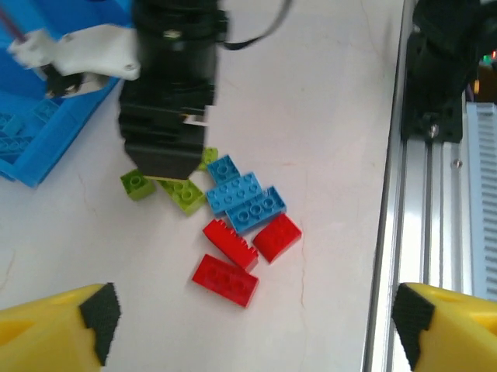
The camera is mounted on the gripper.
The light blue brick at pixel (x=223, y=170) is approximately 3.2 centimeters in width.
